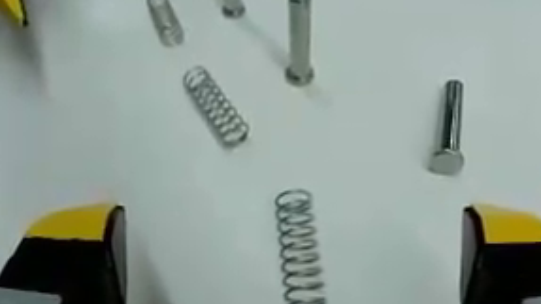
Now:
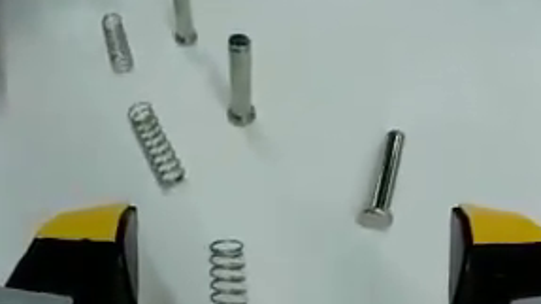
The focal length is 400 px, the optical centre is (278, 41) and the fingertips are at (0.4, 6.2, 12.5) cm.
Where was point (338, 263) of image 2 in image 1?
[407, 211]
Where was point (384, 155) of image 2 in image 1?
[445, 104]
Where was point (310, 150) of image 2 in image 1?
[370, 104]
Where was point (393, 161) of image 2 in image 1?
[455, 109]
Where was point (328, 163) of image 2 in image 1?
[390, 115]
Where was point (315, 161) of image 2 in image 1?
[377, 114]
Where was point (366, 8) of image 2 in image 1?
out of view
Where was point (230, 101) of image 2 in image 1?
[288, 60]
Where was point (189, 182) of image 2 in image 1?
[253, 140]
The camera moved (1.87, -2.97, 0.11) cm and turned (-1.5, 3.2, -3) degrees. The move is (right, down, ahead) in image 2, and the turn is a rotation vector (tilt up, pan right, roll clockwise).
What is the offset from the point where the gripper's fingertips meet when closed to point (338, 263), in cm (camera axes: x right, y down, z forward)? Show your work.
In image 1: (407, 211)
Lens distortion: too large to triangulate
Estimated depth ≈ 16.5 cm
Right of the camera ≈ 2.8 cm
Down from the camera ≈ 10.3 cm
Offset = (right, down, depth) - fingertips = (2.8, 10.3, 16.5) - (0.4, 6.2, 12.5) = (2.4, 4.1, 4.0) cm
Is that point where the fingertips would close? no
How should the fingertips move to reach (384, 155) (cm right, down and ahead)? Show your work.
In image 1: (445, 104)
Lens distortion: significant, but it mostly cancels in the depth
Without the rotation = (445, 104) rotated by (1.5, -3.2, 3) degrees = (416, 100)
Parallax in y = 100 - 155 = -55 px
Pixels from centre = 100 - 41 = 59 px
Depth = (focal length * move down - pixels from centre * move ahead) / parallax = (400 * (-2.97) - 59 * 0.11) / (-55) = (-1188 - 6.49) / (-55) = -1194.49 / (-55) = 21.7 cm
Right of the camera ≈ 6.1 cm
Down from the camera ≈ 6.6 cm
Offset = (right, down, depth) - fingertips = (6.1, 6.6, 21.7) - (0.4, 6.2, 12.5) = (5.7, 0.4, 9.2) cm
Is that point where the fingertips would close? no
